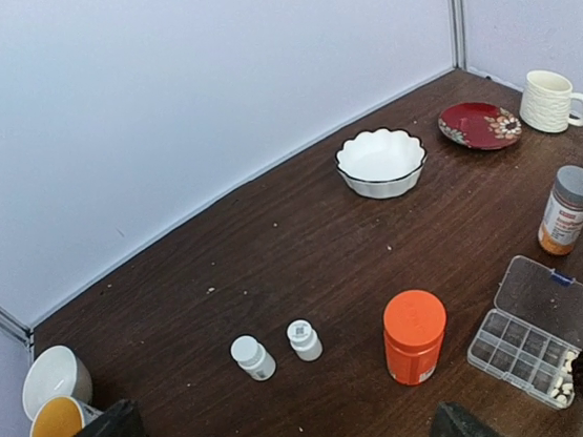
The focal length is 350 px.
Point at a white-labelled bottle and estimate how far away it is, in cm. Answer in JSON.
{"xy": [252, 358], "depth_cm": 34.4}
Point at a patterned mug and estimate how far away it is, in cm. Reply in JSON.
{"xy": [549, 94], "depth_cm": 44.9}
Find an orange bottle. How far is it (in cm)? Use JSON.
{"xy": [414, 317], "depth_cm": 26.8}
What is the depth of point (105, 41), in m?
0.41
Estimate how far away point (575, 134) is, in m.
0.48
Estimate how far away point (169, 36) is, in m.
0.46
